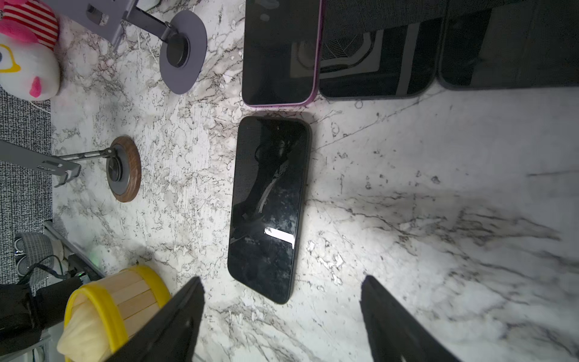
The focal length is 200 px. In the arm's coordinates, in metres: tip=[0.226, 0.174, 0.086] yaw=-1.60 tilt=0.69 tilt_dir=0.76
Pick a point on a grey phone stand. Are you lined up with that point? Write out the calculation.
Grey phone stand: pixel (181, 34)
Spot straight below the gripper: (325, 242)
Error right in the image: about -0.164 m
Error up in the image: about 0.199 m
Image right, in the arm's axes = (cos(yaw), sin(yaw)) = (cos(-1.60), sin(-1.60)) = (-0.029, -1.000)
Image up, in the arm's axes = (-sin(yaw), cos(yaw)) = (1.000, -0.029)
Move = error right * image right + error up * image up = -0.164 * (-0.029, -1.000) + 0.199 * (1.000, -0.029) = (0.204, 0.158) m
Goal = tip + move = (0.226, 0.174) + (0.204, 0.158) = (0.430, 0.332) m
Length of the move = sqrt(0.204^2 + 0.158^2) = 0.258 m
Lined up (within 0.02 m)? 0.258 >= 0.02, so no
